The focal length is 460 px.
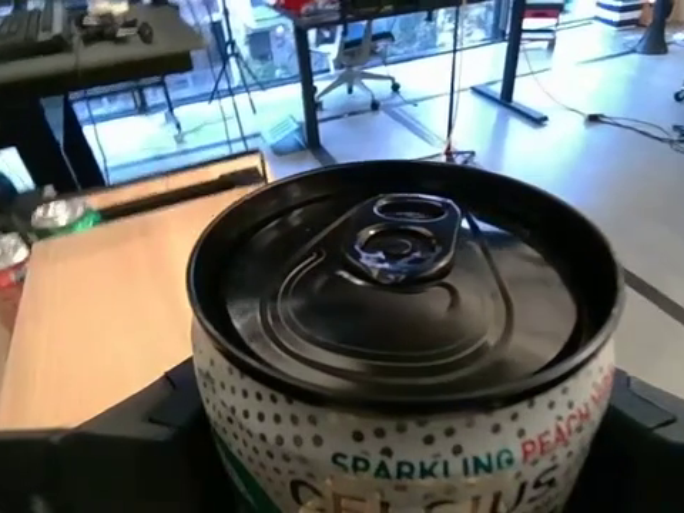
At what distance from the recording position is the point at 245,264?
0.08 meters

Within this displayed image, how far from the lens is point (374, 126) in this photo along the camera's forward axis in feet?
9.69

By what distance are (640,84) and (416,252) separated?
391.7 centimetres

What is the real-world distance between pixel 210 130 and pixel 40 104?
218.3 centimetres

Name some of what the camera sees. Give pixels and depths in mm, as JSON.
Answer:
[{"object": "tall can", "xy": [403, 335], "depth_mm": 66}]

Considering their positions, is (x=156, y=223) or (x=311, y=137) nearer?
(x=156, y=223)

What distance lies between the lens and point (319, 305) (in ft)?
0.23

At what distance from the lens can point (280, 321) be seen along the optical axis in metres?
0.07

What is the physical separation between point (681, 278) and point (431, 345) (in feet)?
6.73

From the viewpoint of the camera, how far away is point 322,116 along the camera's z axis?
10.205 ft

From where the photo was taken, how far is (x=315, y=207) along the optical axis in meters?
0.10

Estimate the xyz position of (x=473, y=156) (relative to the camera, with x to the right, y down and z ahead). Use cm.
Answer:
(73.7, -56.1, 256.6)

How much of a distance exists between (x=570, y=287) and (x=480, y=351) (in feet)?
0.07

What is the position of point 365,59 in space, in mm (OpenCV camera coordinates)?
(158, -1318, 3073)

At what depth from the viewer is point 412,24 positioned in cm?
327.3

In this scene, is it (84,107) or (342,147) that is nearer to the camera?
(342,147)

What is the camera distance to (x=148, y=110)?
3.25 metres

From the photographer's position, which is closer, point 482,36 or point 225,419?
point 225,419
